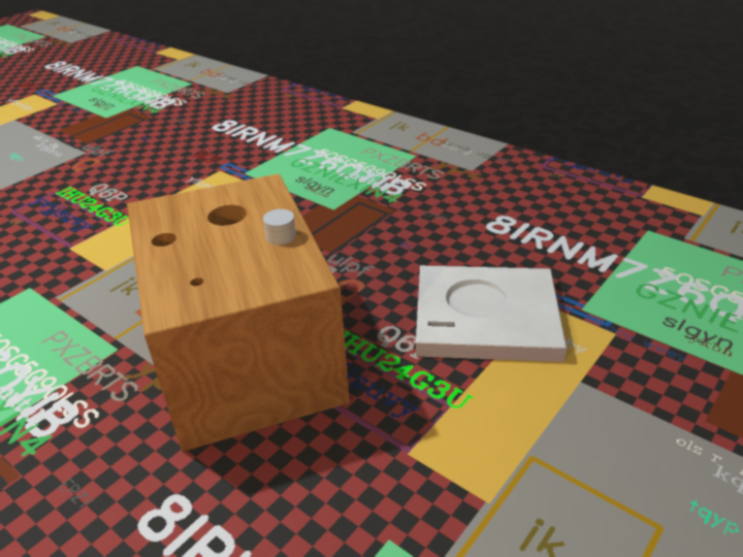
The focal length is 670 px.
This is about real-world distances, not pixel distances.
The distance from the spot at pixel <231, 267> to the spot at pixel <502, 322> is 15.6 centimetres.
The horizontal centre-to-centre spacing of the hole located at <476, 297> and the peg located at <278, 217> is 10.9 centimetres.
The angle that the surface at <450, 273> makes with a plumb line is 90°.
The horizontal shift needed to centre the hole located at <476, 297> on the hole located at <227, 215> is 13.6 centimetres.
